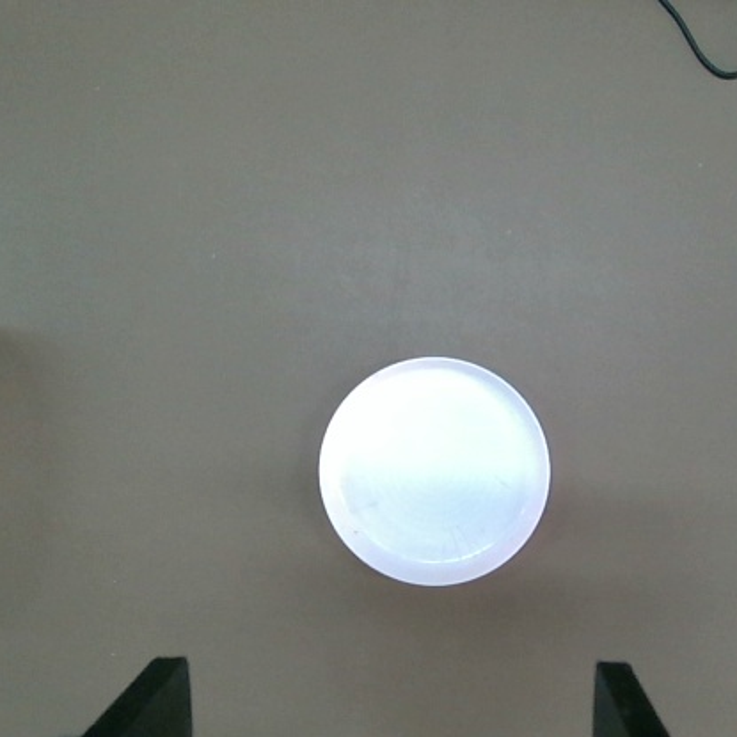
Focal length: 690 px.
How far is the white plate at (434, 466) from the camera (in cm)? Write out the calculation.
Actual span ≈ 18.7 cm
Edges: (320, 471), (549, 471)
Apparent span = 549 - 320 = 229 px
Depth = focal length · actual span / apparent span = 690 · 18.7 / 229 = 56.3 cm
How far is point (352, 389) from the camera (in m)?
0.570
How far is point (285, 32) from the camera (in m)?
0.547
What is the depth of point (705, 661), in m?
0.582
